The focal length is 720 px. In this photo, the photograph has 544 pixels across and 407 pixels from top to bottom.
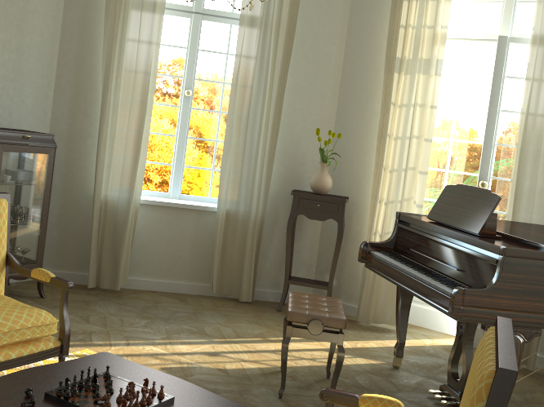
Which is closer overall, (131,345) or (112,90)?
(131,345)

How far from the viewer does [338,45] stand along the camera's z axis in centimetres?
700

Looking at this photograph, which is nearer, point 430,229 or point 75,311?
point 430,229

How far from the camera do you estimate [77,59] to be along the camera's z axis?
6.47 meters

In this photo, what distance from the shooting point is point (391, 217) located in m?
6.60

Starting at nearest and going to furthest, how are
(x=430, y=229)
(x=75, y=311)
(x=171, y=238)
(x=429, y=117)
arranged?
(x=430, y=229)
(x=75, y=311)
(x=429, y=117)
(x=171, y=238)

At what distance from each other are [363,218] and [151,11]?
108 inches

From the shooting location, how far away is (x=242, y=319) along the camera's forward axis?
248 inches

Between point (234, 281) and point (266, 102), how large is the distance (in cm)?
172

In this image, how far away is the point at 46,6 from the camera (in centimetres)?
623

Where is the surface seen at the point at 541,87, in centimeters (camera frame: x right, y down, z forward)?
(214, -93, 591)

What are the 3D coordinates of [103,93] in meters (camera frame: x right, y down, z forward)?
(-1.51, -0.98, 6.34)

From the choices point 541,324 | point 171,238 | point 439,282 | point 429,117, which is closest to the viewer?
point 541,324

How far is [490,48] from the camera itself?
21.7 ft

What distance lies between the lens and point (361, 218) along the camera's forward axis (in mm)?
6948

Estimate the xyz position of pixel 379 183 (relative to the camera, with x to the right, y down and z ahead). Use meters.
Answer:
(0.98, -0.19, 6.72)

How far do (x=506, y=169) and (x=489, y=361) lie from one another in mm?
4570

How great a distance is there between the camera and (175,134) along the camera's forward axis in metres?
7.06

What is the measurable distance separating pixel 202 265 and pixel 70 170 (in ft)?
5.05

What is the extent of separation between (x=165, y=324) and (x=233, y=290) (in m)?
1.23

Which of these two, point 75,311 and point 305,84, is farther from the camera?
point 305,84

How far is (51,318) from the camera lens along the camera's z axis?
12.0 feet

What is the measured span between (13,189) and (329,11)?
340 cm
